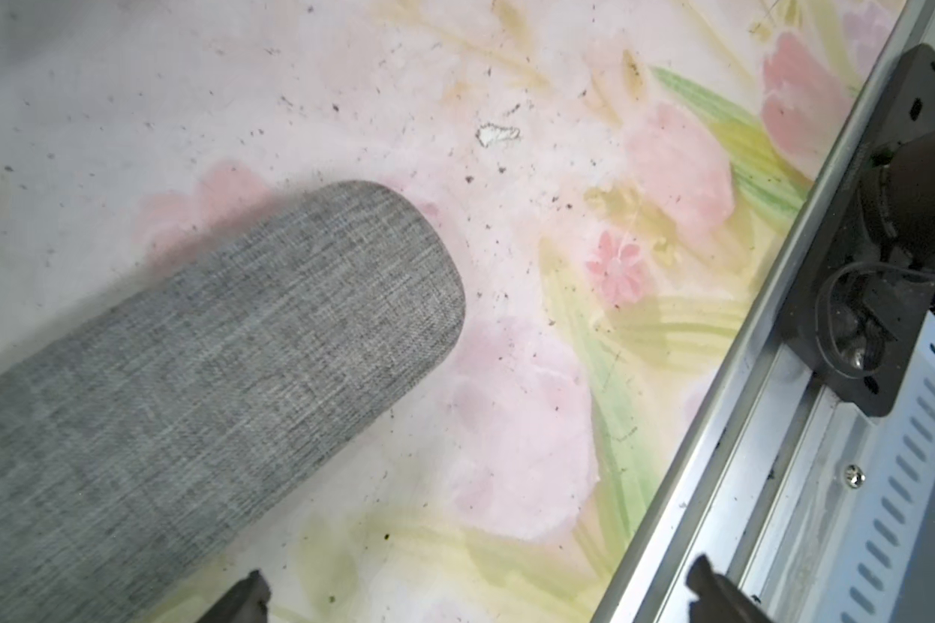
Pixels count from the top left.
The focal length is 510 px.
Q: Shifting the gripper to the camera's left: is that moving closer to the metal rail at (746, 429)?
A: No
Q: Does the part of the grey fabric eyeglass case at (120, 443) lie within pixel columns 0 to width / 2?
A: Yes
